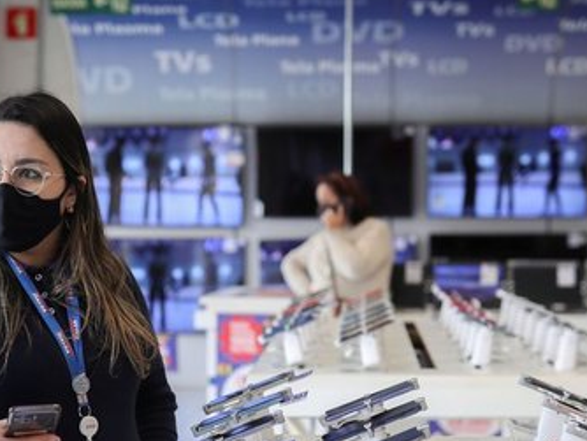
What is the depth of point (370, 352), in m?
4.070
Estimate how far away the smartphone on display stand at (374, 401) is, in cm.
244.3
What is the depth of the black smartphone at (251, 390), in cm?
258.5
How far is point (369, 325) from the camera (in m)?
4.391
